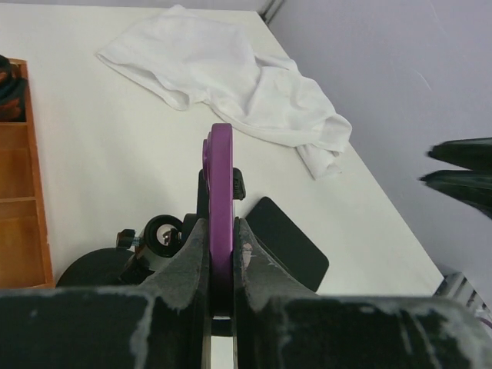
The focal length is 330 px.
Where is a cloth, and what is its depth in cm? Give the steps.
Position in the image: (184, 54)
Edges: (129, 28), (348, 137)
Size in the image = √((348 - 129)² + (137 - 28)²) = 245 px
Actual size ≈ 42.7 cm
Depth = focal length · actual size / size in the image = 330 · 42.7 / 245 = 57.5 cm
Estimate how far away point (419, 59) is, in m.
0.620
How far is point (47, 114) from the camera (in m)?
0.405
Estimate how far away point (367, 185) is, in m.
0.660
